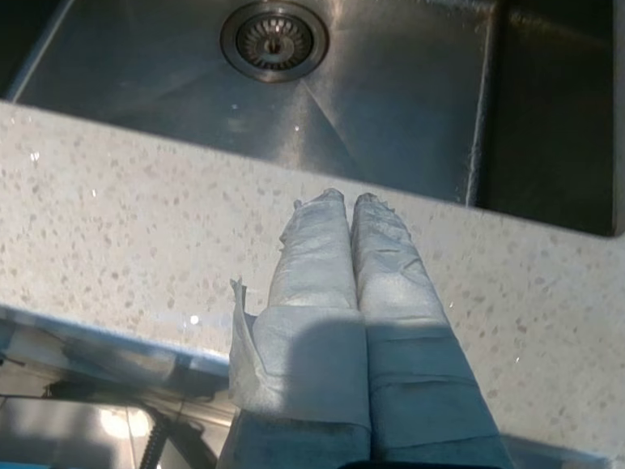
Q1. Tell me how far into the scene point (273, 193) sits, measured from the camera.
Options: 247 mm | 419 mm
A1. 247 mm

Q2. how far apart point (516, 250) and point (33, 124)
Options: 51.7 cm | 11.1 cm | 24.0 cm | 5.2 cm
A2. 24.0 cm

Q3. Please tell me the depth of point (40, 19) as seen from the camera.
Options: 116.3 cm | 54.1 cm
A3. 54.1 cm

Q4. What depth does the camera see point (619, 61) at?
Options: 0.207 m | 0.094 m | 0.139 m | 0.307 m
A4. 0.307 m

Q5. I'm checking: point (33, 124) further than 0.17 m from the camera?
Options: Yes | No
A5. Yes

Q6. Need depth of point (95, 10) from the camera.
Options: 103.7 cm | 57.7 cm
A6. 57.7 cm

